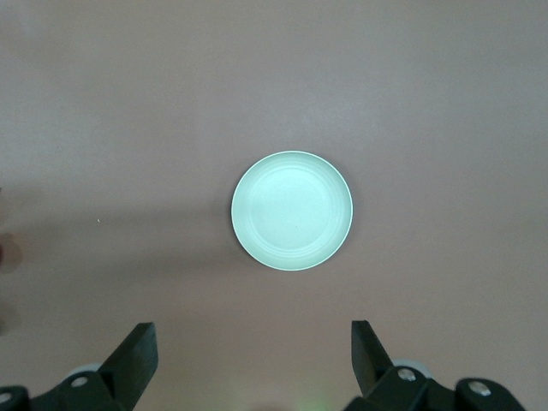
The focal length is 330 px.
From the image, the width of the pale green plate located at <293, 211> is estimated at 0.225 m.
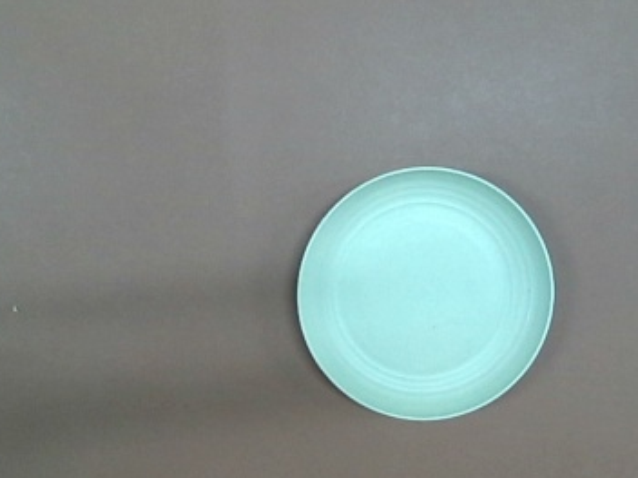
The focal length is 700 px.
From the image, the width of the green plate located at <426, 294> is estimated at 0.225 m.
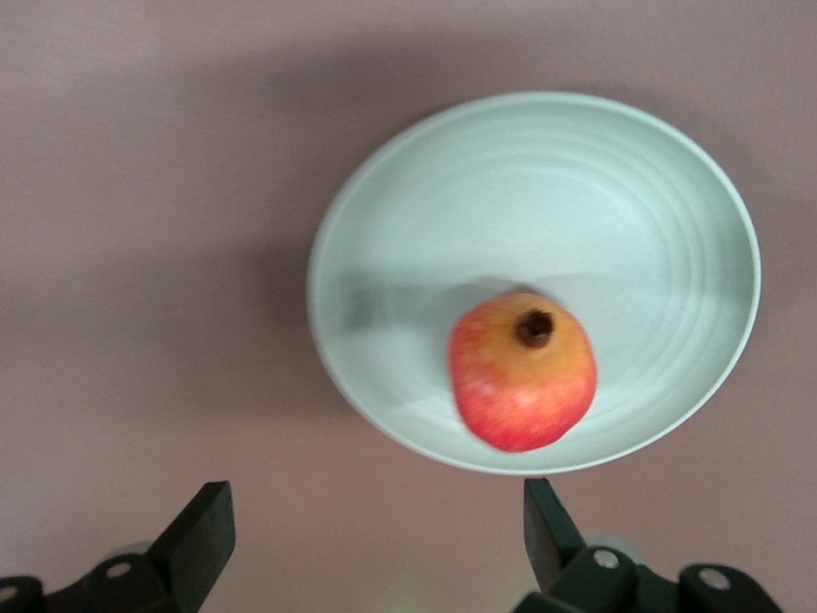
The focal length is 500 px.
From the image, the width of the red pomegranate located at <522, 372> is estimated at 0.072 m.
